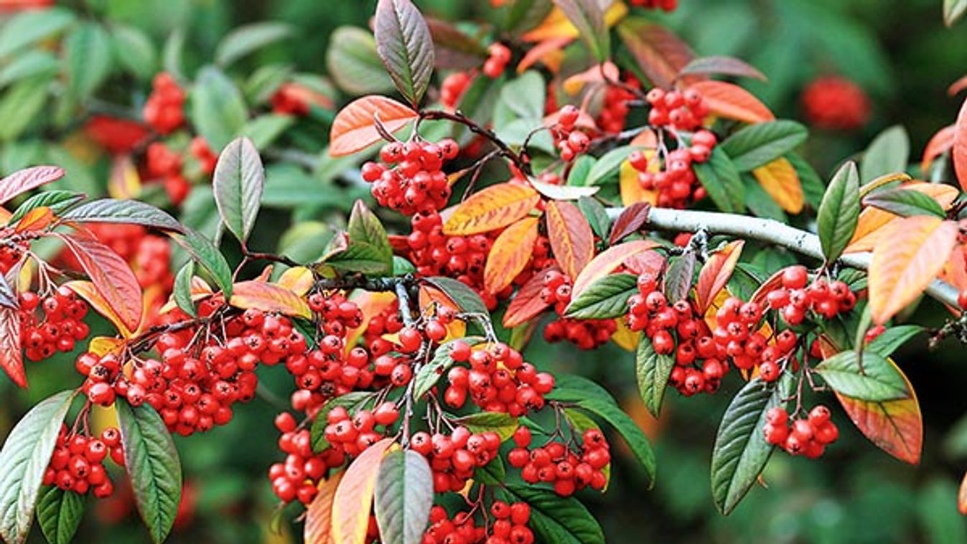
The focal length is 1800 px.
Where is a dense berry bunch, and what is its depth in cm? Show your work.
Location: (495, 380)
Opposite edges: (450, 369), (549, 391)
Apparent size = √((549 - 450)² + (391 - 369)²) = 101 px
Physical size ≈ 3.7 cm
Distance = focal length · physical size / apparent size = 1800 · 3.7 / 101 = 65.9 cm
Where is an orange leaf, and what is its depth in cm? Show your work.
Location: (885, 217)
Opposite edges: (844, 251), (950, 186)
Apparent size = √((950 - 844)² + (251 - 186)²) = 124 px
Physical size ≈ 4.6 cm
Distance = focal length · physical size / apparent size = 1800 · 4.6 / 124 = 66.8 cm
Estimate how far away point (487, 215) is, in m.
0.709
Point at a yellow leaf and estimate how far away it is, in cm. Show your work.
Location: (907, 262)
Opposite edges: (870, 314), (938, 217)
Apparent size = √((938 - 870)² + (314 - 217)²) = 118 px
Physical size ≈ 3.8 cm
Distance = focal length · physical size / apparent size = 1800 · 3.8 / 118 = 58.0 cm
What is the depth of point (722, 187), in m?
0.768
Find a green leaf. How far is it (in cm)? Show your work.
Location: (744, 441)
Opposite edges: (718, 510), (765, 384)
Apparent size = √((765 - 718)² + (510 - 384)²) = 134 px
Physical size ≈ 4.9 cm
Distance = focal length · physical size / apparent size = 1800 · 4.9 / 134 = 65.8 cm
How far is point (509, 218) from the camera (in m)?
0.712
